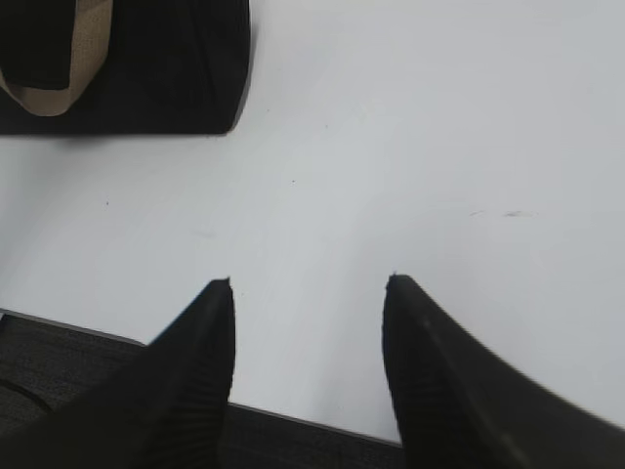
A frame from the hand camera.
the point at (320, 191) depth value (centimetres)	39.1
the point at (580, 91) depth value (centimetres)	43.2
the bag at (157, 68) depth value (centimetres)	37.2
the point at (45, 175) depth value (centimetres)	41.1
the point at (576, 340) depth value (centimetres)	32.2
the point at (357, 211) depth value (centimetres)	38.0
